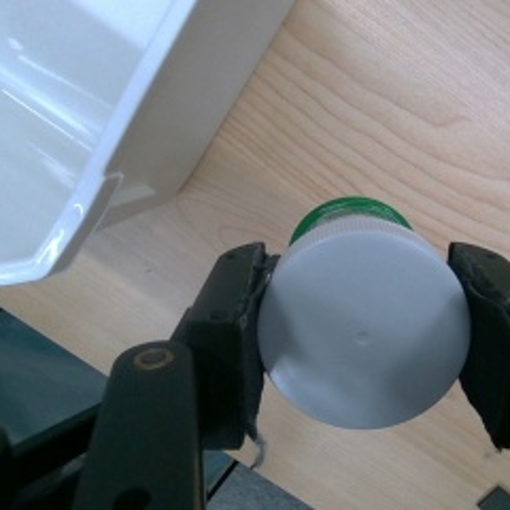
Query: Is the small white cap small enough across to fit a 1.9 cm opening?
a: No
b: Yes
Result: a
